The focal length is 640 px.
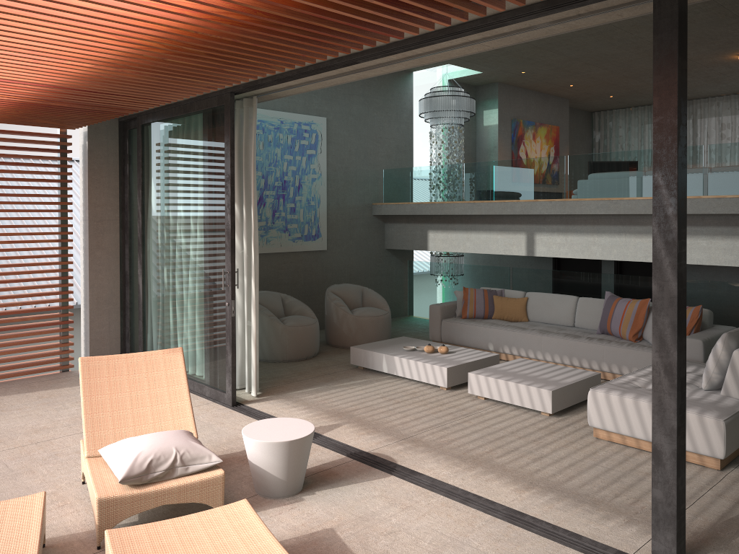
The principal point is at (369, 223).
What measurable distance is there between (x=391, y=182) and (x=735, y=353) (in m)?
6.45

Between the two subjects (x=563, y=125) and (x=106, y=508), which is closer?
(x=106, y=508)

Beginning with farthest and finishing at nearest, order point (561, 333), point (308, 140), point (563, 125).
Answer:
1. point (563, 125)
2. point (308, 140)
3. point (561, 333)

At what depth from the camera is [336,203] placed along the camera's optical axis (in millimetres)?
10060

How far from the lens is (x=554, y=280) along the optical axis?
9.07 meters

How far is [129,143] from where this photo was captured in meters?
7.65

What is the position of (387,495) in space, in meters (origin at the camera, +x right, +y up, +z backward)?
(0.11, -1.74, -4.07)

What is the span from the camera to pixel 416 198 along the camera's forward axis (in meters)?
10.2

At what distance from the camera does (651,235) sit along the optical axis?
7.58 metres

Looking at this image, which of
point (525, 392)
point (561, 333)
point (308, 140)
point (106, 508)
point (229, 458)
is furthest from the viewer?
point (308, 140)

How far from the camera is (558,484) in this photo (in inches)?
165

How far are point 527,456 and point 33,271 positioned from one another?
219 inches

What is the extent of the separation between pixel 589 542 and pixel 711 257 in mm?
4705

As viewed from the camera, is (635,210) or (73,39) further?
(635,210)

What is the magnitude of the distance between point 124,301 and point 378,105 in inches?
204

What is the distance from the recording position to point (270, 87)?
5.88 metres

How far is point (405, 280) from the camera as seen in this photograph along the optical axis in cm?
1118

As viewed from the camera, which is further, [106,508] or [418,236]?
[418,236]

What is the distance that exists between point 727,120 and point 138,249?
40.2ft

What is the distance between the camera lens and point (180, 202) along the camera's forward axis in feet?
21.7

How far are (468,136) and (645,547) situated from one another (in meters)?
9.62

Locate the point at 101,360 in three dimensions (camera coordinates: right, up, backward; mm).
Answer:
(-1849, -944, -4398)

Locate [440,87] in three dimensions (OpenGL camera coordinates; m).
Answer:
(1.24, 2.36, -11.08)
